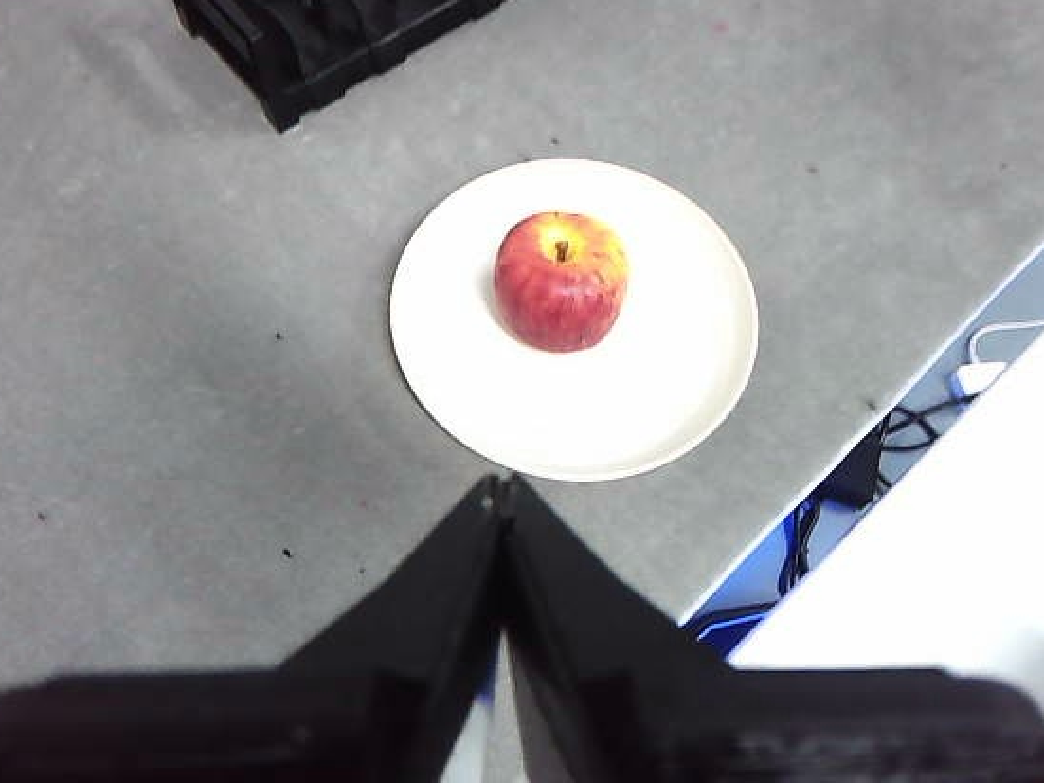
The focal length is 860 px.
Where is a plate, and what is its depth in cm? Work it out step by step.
Position in the image: (614, 408)
Endpoints: (391, 320), (756, 320)
Apparent size = 756 - 391 = 365 px
Actual size ≈ 20.5 cm
Distance from the camera = focal length × actual size / apparent size = 860 × 20.5 / 365 = 48.3 cm
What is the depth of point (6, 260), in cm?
50.2
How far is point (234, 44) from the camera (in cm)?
53.5
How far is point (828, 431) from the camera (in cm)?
46.6
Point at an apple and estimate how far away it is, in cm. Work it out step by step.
Position in the image: (559, 262)
Endpoints: (561, 213), (561, 351)
Apparent size = 351 - 213 = 138 px
Actual size ≈ 7.5 cm
Distance from the camera = focal length × actual size / apparent size = 860 × 7.5 / 138 = 46.7 cm
